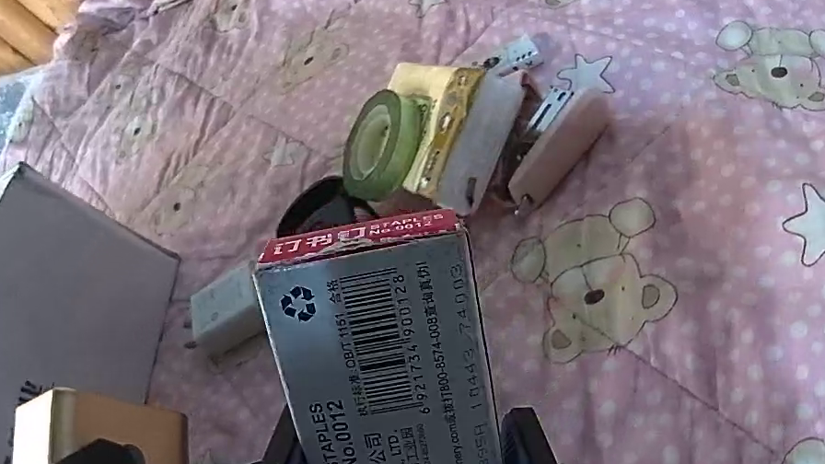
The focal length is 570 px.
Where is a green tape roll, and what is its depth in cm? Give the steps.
Location: (383, 139)
Opposite edges: (361, 197), (401, 96)
Size in the image = sqrt((401 - 361)**2 + (197 - 96)**2) = 109 px
Actual size ~ 4.7 cm
Depth = focal length * actual size / size in the image = 570 * 4.7 / 109 = 24.6 cm
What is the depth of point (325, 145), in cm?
31.0
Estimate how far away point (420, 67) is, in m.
0.239
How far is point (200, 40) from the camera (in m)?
0.429
